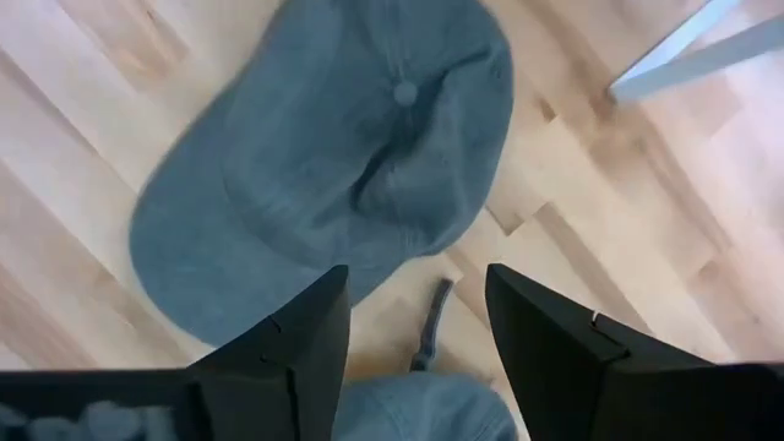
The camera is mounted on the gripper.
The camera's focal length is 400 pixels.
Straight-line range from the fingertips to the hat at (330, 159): 16.1 centimeters.
